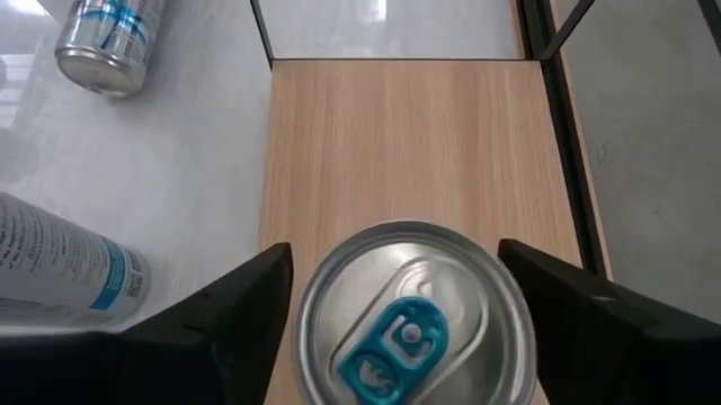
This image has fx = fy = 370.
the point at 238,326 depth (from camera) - 0.068m
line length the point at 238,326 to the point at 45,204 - 0.305m
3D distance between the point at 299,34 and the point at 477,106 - 0.183m
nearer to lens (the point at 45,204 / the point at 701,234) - The point at 45,204
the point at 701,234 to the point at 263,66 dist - 1.439m
